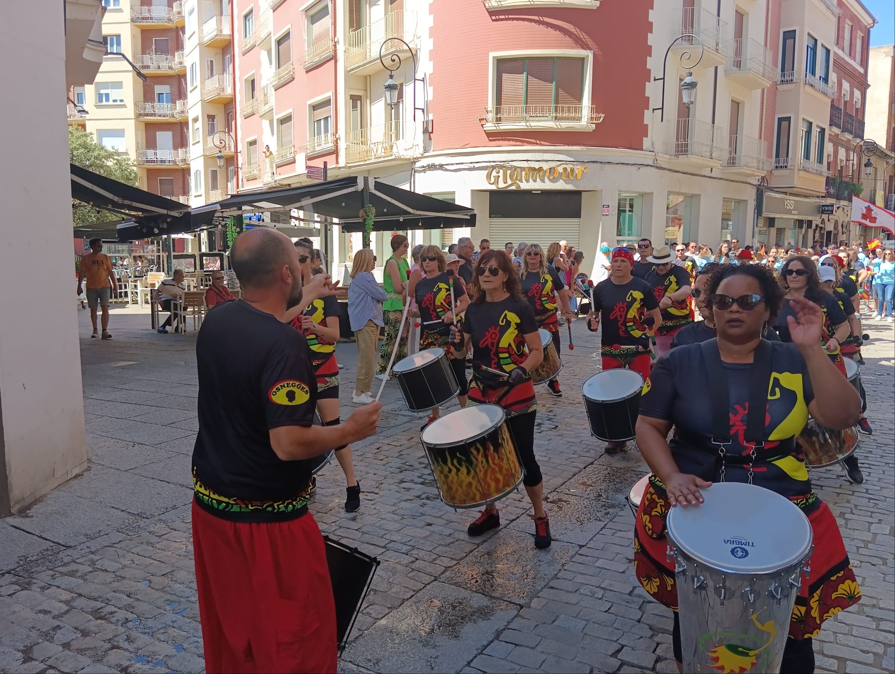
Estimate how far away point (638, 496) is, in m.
3.386
